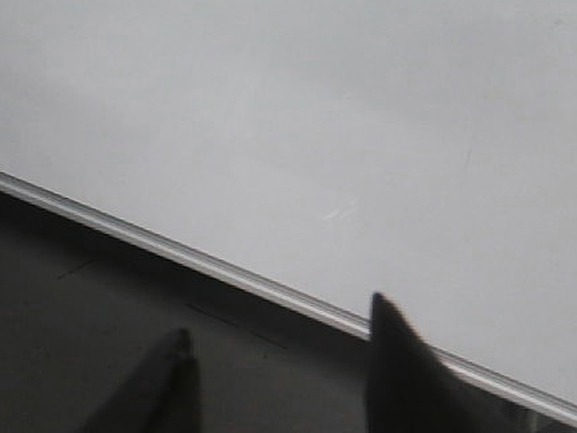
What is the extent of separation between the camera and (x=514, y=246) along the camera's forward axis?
0.448 metres

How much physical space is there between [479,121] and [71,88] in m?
0.299

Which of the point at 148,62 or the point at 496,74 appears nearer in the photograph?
the point at 496,74

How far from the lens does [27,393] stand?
1.151 meters

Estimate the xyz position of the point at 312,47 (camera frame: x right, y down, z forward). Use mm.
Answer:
(16, -110, 429)

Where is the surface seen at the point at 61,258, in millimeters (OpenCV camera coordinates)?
(-435, 81, 1266)

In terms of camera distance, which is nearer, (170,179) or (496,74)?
(496,74)

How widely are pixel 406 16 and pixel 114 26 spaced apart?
0.676ft

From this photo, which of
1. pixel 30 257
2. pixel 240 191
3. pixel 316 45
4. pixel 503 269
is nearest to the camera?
pixel 316 45

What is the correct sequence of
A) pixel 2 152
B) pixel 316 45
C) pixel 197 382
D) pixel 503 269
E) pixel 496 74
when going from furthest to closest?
1. pixel 2 152
2. pixel 503 269
3. pixel 316 45
4. pixel 496 74
5. pixel 197 382

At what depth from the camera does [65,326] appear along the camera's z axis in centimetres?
120.9

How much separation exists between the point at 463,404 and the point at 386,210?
383 mm

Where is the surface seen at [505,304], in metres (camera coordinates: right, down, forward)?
(0.151, 0.061, 0.469)

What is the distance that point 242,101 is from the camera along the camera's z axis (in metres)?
0.461

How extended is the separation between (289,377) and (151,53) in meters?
0.830

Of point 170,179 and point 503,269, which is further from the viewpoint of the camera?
point 170,179

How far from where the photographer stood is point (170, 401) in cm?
8.7

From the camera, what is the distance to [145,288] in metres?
1.248

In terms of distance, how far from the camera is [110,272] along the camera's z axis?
1258 millimetres

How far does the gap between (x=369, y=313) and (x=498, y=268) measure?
4.06 inches

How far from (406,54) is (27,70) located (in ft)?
0.951

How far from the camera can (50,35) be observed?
1.590 feet

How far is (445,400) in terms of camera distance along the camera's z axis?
8.7 cm
